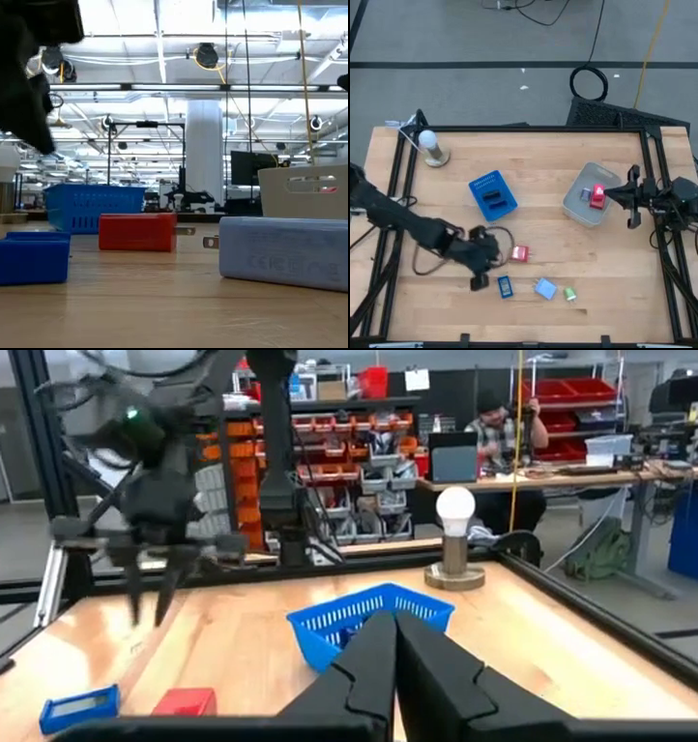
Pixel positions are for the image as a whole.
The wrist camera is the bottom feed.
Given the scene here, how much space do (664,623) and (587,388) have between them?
2.296 m

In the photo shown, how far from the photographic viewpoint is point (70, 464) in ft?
2.206

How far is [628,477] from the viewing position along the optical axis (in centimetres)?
226.3

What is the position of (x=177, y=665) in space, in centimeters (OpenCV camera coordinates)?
(-19.4, 13.6, 49.1)

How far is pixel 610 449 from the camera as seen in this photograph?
2473mm

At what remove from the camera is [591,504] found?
2928 mm

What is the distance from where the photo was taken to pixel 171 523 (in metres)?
0.415

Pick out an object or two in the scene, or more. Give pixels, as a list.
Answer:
- blue tray (318, 631)
- person (495, 437)

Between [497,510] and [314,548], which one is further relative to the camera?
[497,510]

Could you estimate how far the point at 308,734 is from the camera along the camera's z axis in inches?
1.35

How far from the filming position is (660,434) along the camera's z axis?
11.034 feet

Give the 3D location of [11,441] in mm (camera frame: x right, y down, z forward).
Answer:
(-3393, -1057, 4376)

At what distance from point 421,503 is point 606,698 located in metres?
2.153

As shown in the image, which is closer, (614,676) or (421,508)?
(614,676)

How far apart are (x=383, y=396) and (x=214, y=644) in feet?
6.412

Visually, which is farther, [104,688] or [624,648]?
[624,648]

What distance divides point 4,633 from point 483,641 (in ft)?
9.854

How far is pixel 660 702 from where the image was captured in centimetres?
37.8
